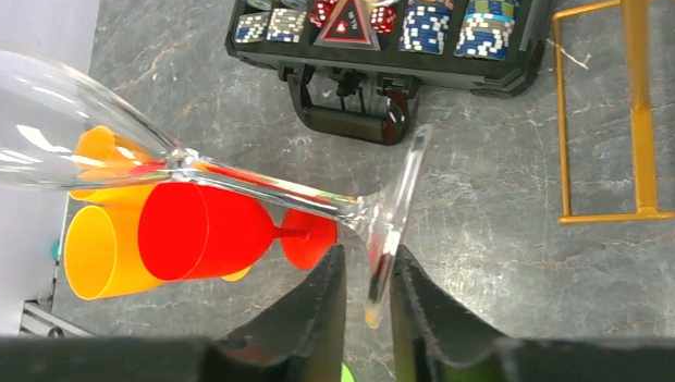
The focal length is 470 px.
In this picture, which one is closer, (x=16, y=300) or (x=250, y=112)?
(x=250, y=112)

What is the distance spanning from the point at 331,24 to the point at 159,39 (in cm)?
35.9

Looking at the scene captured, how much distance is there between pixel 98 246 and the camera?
45.7 cm

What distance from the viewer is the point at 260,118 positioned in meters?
0.56

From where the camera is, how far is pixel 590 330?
0.34 metres

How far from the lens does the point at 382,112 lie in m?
0.46

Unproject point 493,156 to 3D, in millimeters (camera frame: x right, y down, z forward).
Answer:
(134, -30, 395)

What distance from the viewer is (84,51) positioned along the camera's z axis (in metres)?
0.82

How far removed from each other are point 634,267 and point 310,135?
0.33 m

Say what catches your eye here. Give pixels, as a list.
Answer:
- wine glass rack [636, 101]

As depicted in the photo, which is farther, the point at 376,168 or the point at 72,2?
the point at 72,2

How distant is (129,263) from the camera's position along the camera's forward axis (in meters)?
0.41

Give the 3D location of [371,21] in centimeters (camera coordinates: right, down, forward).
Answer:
(3.1, -14.9, 41.5)

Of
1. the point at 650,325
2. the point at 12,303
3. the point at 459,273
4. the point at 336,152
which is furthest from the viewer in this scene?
the point at 12,303

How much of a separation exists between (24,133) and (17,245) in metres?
0.78

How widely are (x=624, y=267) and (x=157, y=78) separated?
2.053ft

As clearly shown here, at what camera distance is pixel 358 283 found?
0.46 metres

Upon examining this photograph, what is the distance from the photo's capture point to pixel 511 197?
15.03 inches
